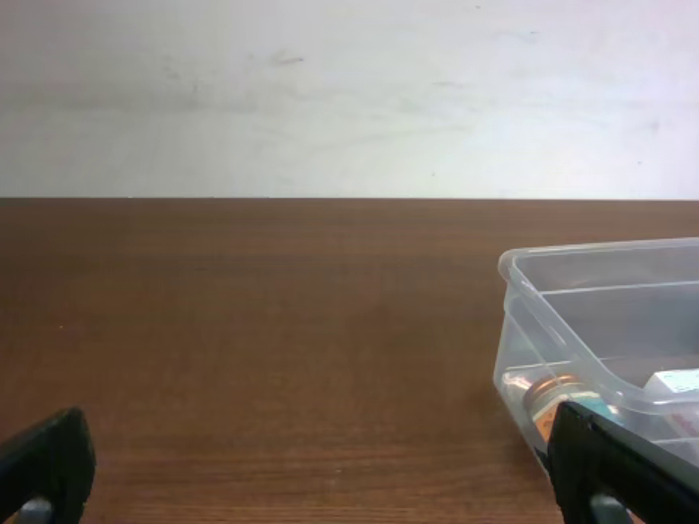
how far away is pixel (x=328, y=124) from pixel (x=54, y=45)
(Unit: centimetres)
32.6 centimetres.
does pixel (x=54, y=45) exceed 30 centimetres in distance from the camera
Yes.
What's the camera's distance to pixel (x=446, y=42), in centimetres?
54.1 centimetres.
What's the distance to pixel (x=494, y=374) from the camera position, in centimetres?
34.2 centimetres.
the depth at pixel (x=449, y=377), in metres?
0.349 metres.
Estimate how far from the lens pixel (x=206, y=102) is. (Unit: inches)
22.1 inches.
